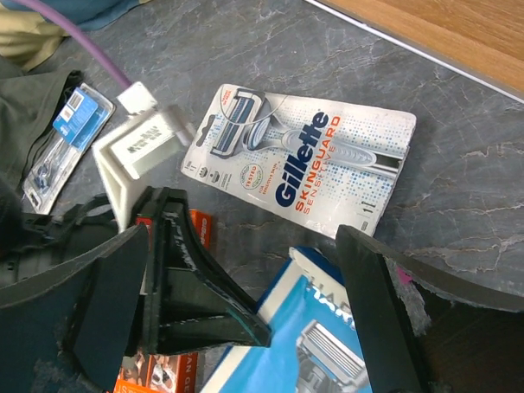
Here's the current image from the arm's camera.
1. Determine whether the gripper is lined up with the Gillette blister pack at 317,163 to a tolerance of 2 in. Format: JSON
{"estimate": false}
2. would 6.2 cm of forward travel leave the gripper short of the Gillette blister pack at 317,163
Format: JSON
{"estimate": true}
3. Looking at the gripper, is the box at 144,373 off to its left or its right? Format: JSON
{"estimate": "left"}
